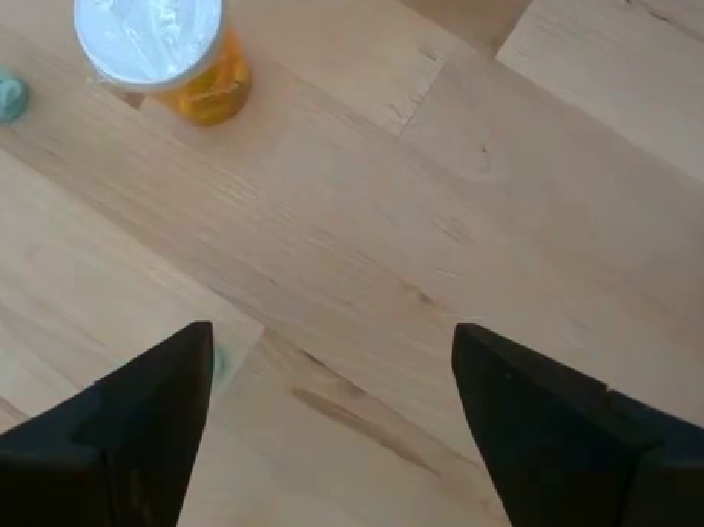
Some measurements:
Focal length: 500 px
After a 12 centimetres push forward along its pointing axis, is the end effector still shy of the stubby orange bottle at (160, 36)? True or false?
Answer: false
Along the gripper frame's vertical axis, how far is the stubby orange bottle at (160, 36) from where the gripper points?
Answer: Up: 6.5 centimetres
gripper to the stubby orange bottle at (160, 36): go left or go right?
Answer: Left!
